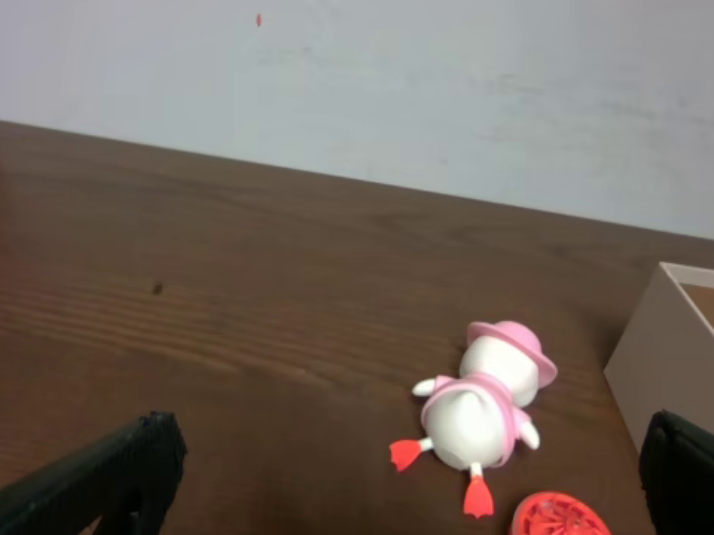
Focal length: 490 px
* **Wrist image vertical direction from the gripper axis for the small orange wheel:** down
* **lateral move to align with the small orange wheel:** right 0.077 metres
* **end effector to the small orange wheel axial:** 0.093 metres
